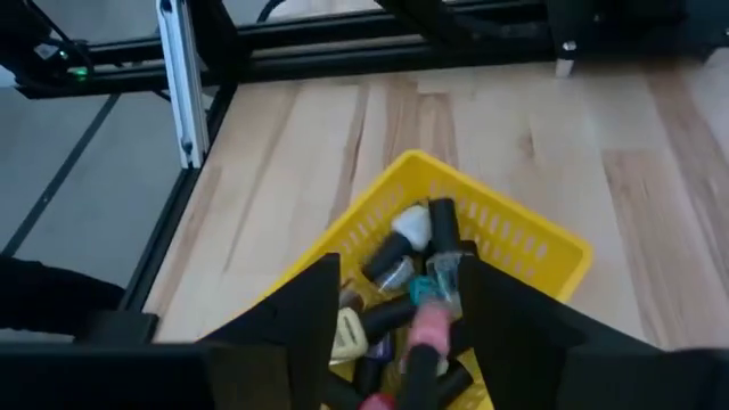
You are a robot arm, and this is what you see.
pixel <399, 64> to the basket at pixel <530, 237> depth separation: 5.9 inches.
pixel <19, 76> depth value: 16.3 inches.
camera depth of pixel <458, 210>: 8.6 inches.
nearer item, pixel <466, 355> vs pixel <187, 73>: Pixel <466, 355>.
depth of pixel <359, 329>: 7.6 inches.
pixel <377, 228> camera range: 8.8 inches.
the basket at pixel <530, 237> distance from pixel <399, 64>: 8.6 inches.
